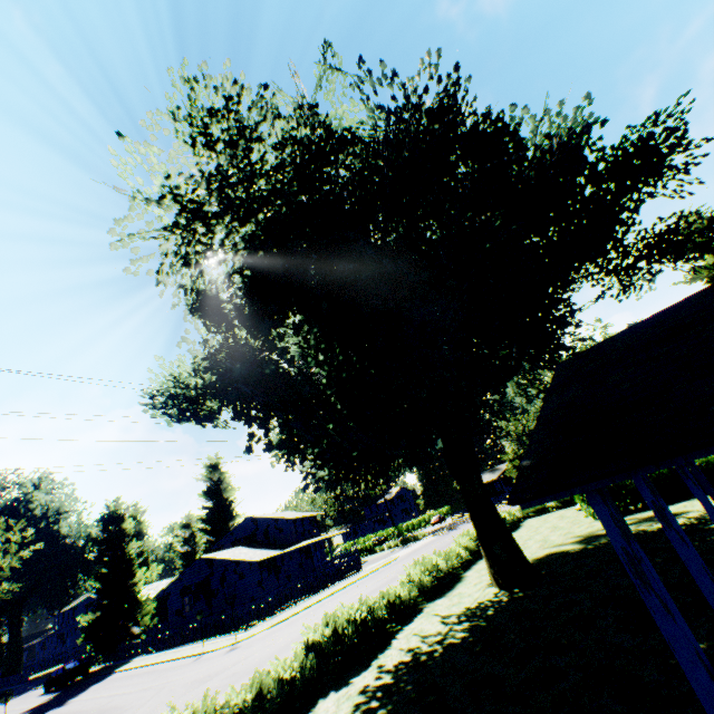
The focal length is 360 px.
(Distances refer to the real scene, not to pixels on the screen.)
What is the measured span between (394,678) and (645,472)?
1049 cm

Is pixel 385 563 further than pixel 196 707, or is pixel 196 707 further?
pixel 385 563

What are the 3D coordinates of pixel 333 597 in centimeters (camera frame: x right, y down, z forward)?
(-187, 1874, 2783)

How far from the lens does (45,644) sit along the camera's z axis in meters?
73.6

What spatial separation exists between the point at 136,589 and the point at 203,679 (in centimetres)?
2742

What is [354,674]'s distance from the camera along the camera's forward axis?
1127 cm

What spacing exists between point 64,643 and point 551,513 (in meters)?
92.4

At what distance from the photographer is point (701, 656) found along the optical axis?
129 inches

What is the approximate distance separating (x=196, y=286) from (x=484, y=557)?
16535 millimetres

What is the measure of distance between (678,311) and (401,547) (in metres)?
51.5

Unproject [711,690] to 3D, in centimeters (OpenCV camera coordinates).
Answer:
(317, 298, 319)

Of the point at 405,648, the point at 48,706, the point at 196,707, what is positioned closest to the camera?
the point at 196,707

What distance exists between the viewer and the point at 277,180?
14305mm

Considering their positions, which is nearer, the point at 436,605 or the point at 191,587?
the point at 436,605

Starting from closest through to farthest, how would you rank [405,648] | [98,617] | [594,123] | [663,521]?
[663,521] → [405,648] → [594,123] → [98,617]

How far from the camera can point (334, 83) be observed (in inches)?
680

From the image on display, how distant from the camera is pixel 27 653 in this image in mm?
79000

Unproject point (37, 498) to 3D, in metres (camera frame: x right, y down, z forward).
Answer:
(-53.52, 23.63, 59.78)

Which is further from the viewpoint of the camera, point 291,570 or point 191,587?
point 291,570

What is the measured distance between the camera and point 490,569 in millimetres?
15305

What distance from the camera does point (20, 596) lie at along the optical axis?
52844mm

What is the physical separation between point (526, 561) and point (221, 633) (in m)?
25.7

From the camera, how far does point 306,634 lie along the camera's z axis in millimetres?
12281
